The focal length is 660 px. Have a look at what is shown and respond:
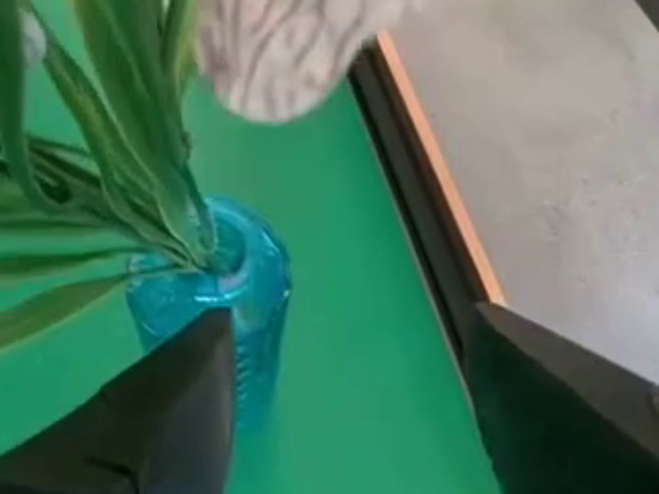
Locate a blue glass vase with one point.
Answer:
[219, 292]

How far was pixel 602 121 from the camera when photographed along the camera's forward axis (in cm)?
164.8

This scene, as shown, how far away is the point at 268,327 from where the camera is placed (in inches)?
8.08

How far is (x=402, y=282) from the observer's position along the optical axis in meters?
0.34

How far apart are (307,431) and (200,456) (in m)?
0.23

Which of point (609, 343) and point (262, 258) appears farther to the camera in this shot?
point (609, 343)

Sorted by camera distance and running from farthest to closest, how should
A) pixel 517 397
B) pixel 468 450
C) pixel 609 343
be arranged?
1. pixel 609 343
2. pixel 468 450
3. pixel 517 397

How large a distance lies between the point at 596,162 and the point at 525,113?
0.20 meters

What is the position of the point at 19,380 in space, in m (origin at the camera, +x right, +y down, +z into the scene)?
(-0.143, 0.062, 0.293)

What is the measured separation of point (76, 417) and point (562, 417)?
53 millimetres

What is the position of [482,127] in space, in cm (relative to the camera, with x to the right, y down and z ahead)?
(36.2, -28.7, 160.4)

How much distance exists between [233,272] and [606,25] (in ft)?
6.33

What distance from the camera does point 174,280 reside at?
0.19 m

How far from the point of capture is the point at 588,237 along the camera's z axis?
145.4cm

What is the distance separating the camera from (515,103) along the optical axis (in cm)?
165.3

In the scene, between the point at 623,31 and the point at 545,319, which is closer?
the point at 545,319

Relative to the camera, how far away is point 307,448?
0.30m

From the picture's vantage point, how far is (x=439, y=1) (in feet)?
6.00
